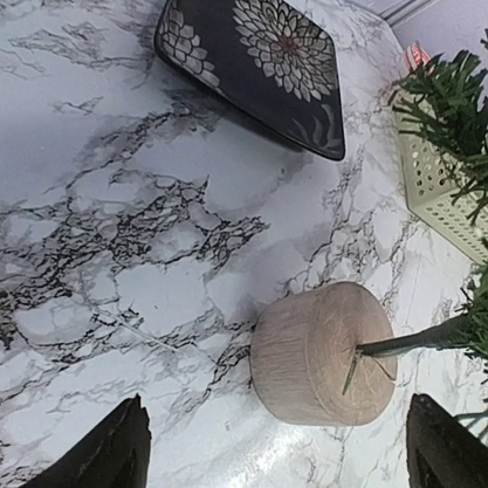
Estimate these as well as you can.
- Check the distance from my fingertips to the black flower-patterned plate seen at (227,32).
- ~32.3 centimetres
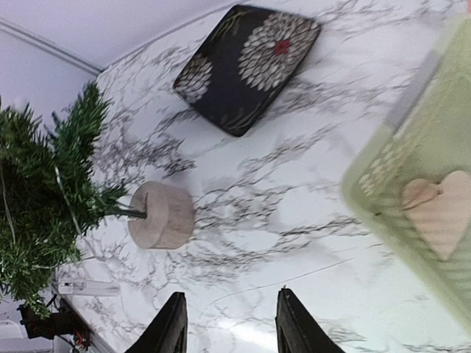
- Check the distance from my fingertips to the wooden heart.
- ~20.2 centimetres
